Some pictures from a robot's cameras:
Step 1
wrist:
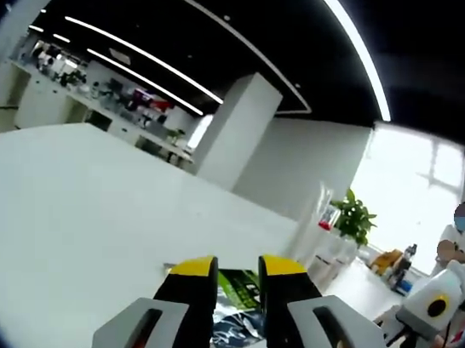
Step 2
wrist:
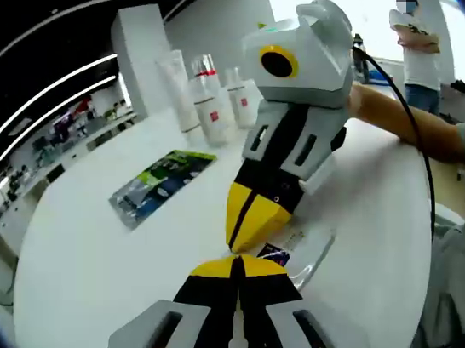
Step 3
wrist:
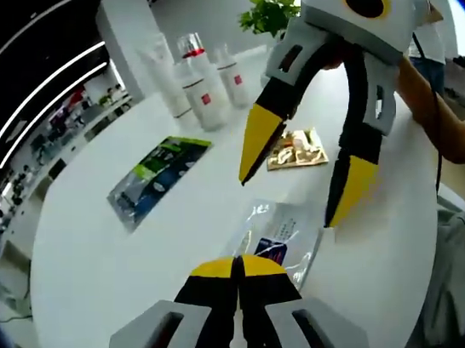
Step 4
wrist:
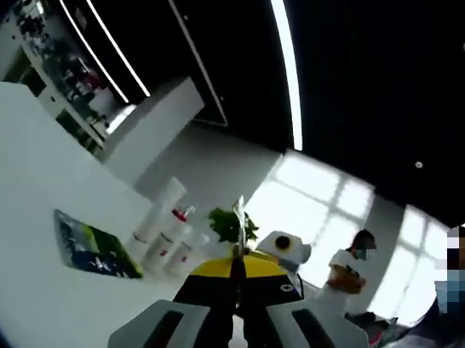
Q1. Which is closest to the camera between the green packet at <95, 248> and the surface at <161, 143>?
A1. The green packet at <95, 248>

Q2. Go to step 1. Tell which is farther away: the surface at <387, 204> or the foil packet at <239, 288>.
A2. The surface at <387, 204>

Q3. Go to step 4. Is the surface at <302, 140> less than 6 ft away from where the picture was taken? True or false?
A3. False

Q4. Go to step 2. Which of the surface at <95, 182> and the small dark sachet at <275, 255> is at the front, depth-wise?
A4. The small dark sachet at <275, 255>

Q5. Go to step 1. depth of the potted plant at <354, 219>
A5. Approx. 2.7 ft

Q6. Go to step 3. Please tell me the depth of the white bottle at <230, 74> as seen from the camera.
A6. Approx. 0.9 ft

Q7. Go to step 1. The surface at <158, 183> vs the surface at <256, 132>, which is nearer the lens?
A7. The surface at <158, 183>

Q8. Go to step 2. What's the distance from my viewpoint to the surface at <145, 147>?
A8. Approx. 1.4 ft

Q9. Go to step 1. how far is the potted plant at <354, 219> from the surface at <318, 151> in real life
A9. Approx. 7.6 ft

